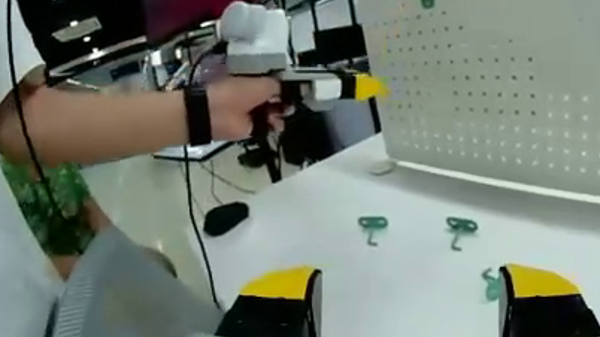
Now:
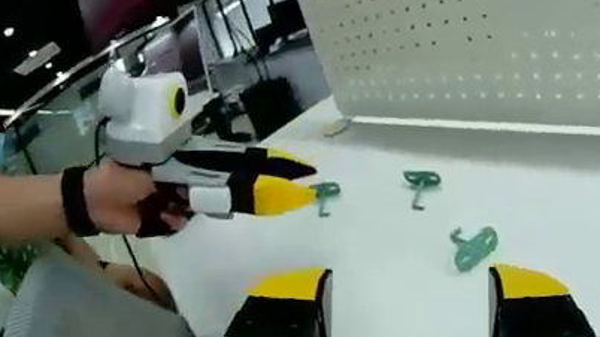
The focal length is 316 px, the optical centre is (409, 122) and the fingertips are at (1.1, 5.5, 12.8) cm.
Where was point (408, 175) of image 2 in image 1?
[450, 220]
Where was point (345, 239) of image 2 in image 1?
[387, 268]
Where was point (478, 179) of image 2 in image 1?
[505, 232]
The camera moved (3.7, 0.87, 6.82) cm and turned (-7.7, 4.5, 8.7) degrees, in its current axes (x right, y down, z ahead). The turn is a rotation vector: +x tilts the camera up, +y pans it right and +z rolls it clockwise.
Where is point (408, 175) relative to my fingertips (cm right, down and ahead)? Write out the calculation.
Match in image 1: (450, 220)
Lens distortion: too large to triangulate
Depth ≈ 35.1 cm
Right of the camera = (x - centre x) × depth / focal length = (408 - 409) × 35.1 / 316 = -0.1 cm
Down from the camera = (y - centre y) × depth / focal length = (175 - 122) × 35.1 / 316 = 5.9 cm
Offset = (right, down, depth) - fingertips = (-0.1, 5.9, 35.1) - (1.1, 5.5, 12.8) = (-1.2, 0.4, 22.3) cm
Between the fingers? no
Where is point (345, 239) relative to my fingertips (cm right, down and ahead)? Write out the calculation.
Match in image 1: (387, 268)
Lens distortion: too large to triangulate
Depth ≈ 30.5 cm
Right of the camera ≈ -6.6 cm
Down from the camera ≈ 12.1 cm
Offset = (right, down, depth) - fingertips = (-6.6, 12.1, 30.5) - (1.1, 5.5, 12.8) = (-7.7, 6.6, 17.7) cm
Between the fingers? no
